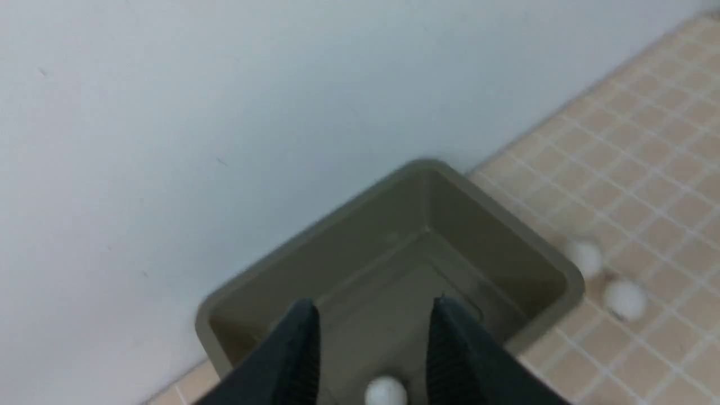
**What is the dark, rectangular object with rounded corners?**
It is an open bin or tray with raised sides.

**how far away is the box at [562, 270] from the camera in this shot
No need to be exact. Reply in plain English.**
From the viewpoint of this photo, the box at [562, 270] is 45 cm away.

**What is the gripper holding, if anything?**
Nothing that can be seen.

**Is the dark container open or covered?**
Open at the top.

